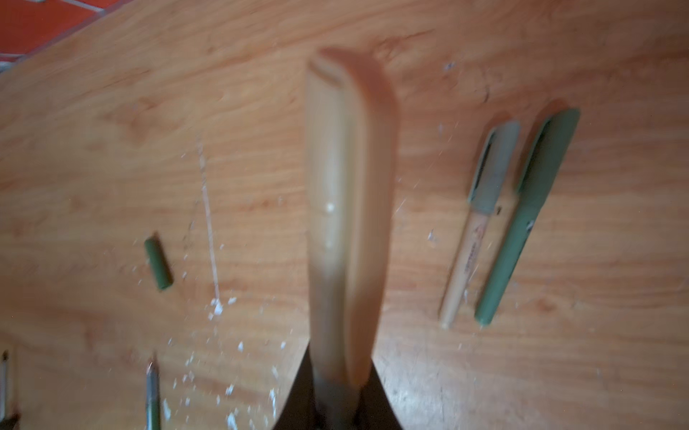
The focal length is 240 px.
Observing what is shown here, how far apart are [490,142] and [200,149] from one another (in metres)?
0.28

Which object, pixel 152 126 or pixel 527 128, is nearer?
pixel 527 128

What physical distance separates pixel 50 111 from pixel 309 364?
0.59 m

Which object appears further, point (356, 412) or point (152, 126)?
point (152, 126)

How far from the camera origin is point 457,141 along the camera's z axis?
174 millimetres

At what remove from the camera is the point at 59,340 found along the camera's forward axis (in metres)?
0.37

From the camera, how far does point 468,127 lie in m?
0.17

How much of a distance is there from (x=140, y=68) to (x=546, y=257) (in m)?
0.46

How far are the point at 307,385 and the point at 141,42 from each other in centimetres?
42.6

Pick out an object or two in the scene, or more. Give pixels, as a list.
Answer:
- capped tan pen [346, 224]

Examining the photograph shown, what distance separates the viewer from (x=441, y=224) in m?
0.18

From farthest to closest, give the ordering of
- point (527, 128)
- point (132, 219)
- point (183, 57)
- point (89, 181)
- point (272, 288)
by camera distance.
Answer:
point (89, 181)
point (132, 219)
point (183, 57)
point (272, 288)
point (527, 128)

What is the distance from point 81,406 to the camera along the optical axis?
1.125 ft

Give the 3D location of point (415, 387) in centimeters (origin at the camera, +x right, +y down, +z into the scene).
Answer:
(5.9, 12.6, 18.2)

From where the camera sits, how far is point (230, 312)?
248 millimetres

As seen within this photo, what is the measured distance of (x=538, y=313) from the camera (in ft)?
0.51

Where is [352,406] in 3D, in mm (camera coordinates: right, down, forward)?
(4, 50, 66)

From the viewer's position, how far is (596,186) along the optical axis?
5.81 inches
